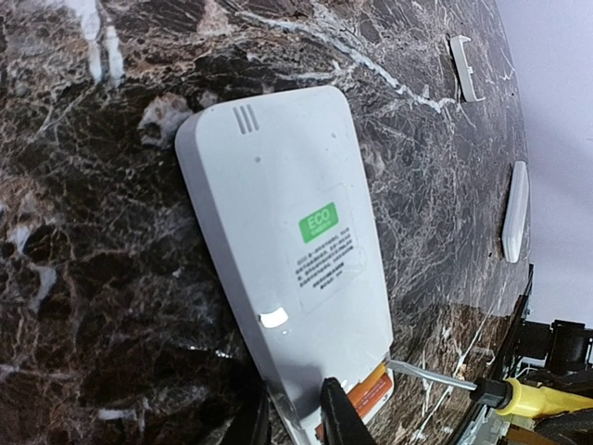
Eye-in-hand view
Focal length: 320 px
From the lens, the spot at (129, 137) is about 7.0cm away.
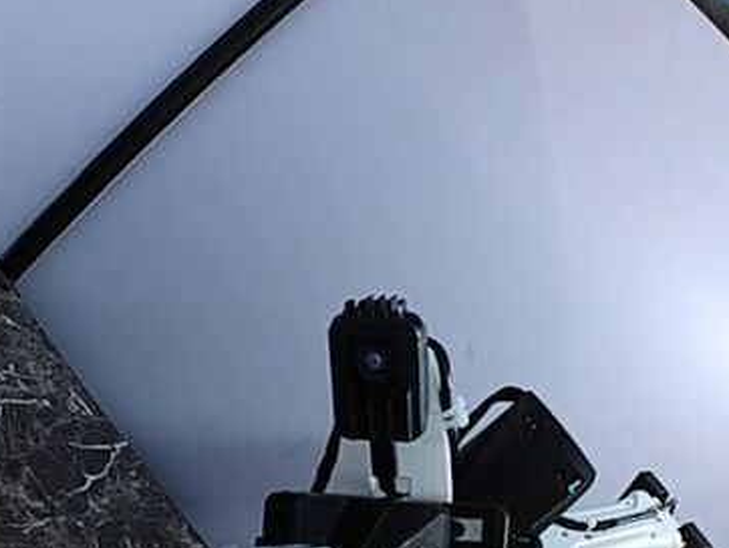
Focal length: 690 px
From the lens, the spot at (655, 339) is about 80.9cm away.
